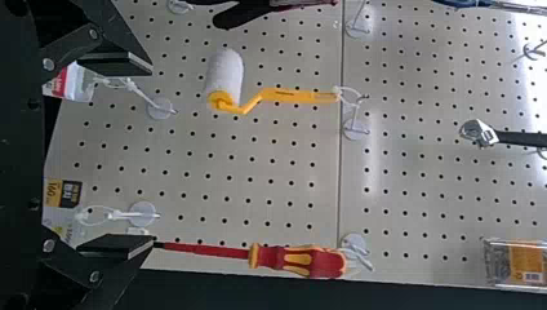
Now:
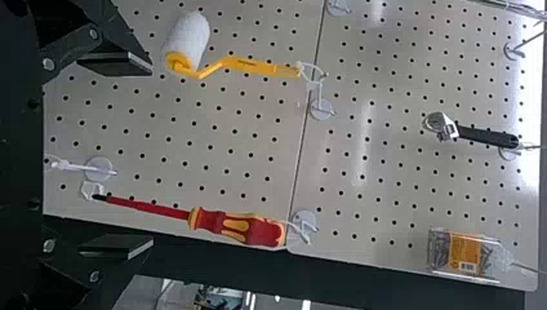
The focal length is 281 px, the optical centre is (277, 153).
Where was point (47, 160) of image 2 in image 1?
[90, 210]
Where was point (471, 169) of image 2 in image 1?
[513, 173]
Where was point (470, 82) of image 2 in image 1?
[496, 86]
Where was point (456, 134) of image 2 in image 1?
[495, 140]
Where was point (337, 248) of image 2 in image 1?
[391, 270]
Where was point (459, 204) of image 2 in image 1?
[508, 210]
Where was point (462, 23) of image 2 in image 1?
[478, 31]
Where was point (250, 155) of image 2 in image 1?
[291, 183]
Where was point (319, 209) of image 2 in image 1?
[366, 231]
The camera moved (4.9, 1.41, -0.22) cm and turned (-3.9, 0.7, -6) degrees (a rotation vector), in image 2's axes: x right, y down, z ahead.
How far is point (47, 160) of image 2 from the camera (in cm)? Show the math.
Match in image 1: (90, 210)
Lens distortion: small
Without the rotation = (90, 210) rotated by (3.9, -0.7, 6) degrees = (83, 171)
Parallax in x = 83 - 47 = 36 px
Pixels from centre = 83 - 277 = -194 px
Depth = (focal length * move right - pixels from centre * move ahead) / parallax = (281 * 4.9 - (-194) * (-0.22)) / 36 = (1376.9 - 42.68) / 36 = 1334.22 / 36 = 37.1 cm
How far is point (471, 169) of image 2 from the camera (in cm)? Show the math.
Match in image 1: (513, 173)
Lens distortion: small
Without the rotation = (513, 173) rotated by (3.9, -0.7, 6) degrees = (504, 178)
Parallax in x = 504 - 471 = 33 px
Pixels from centre = 504 - 277 = 227 px
Depth = (focal length * move right - pixels from centre * move ahead) / parallax = (281 * 4.9 - 227 * (-0.22)) / 33 = (1376.9 - (-49.94)) / 33 = 1426.84 / 33 = 43.2 cm
